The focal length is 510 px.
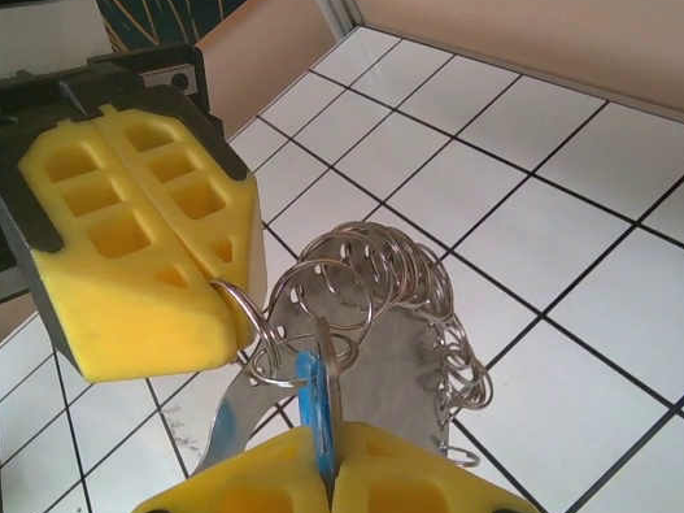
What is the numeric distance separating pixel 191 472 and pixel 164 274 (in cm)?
39.3

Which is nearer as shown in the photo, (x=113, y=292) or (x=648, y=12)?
(x=113, y=292)

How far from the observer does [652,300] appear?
13.99 inches

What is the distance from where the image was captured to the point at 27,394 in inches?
23.43

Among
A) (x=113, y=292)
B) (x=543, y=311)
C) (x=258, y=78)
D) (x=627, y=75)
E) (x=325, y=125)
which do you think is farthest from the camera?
(x=258, y=78)

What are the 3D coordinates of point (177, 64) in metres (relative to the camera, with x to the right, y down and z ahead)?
(-0.054, -0.063, 0.166)

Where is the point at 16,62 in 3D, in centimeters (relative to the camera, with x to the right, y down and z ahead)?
(-8.9, -5.3, 13.6)

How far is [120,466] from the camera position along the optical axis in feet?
1.539

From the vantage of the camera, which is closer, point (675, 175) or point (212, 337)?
point (212, 337)

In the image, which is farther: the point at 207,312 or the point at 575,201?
the point at 575,201

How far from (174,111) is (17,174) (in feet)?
0.134

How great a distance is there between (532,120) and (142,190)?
463mm

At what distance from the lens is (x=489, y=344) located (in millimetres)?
386

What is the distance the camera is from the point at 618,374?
338mm

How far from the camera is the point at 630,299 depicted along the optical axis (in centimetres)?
36.2

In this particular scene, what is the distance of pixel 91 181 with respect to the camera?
10.7 cm

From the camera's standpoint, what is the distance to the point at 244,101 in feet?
2.512

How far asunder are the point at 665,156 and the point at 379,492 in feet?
1.442

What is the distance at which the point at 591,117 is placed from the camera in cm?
47.0

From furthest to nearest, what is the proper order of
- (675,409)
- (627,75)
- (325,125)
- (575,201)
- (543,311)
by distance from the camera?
(325,125) → (627,75) → (575,201) → (543,311) → (675,409)

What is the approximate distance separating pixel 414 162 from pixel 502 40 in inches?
6.60

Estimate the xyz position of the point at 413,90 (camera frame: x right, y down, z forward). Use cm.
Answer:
(8.3, -19.3, 60.4)

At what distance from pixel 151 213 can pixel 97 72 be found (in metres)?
0.058
